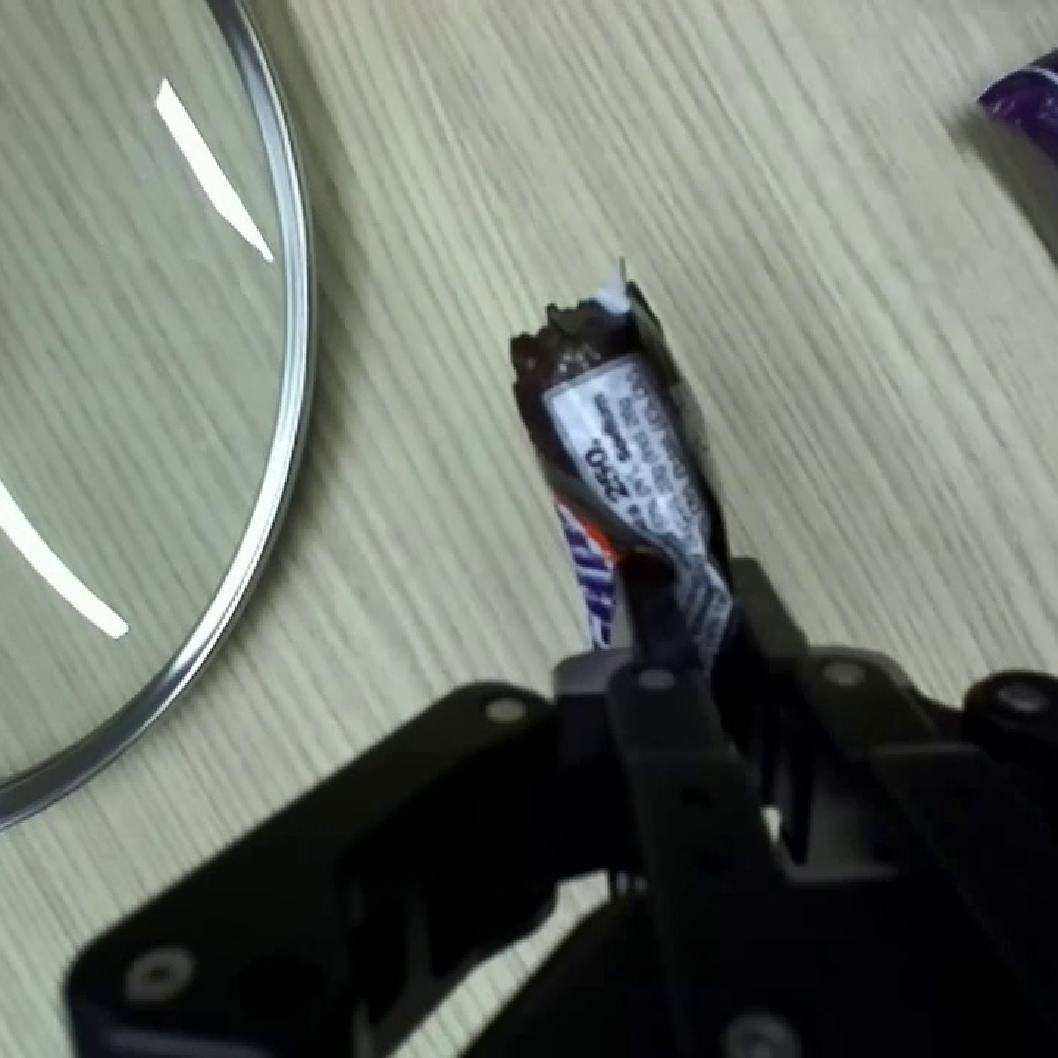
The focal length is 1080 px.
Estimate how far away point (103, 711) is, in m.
0.27
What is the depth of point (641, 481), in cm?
15.5
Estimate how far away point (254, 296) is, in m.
0.25
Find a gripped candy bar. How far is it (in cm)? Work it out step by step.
Location: (607, 406)
Edge pixels: (555, 504), (704, 458)
Size in the image = √((704 - 555)² + (504 - 458)²) = 156 px
Actual size ≈ 2.3 cm
Depth = focal length × actual size / size in the image = 1080 × 2.3 / 156 = 15.9 cm
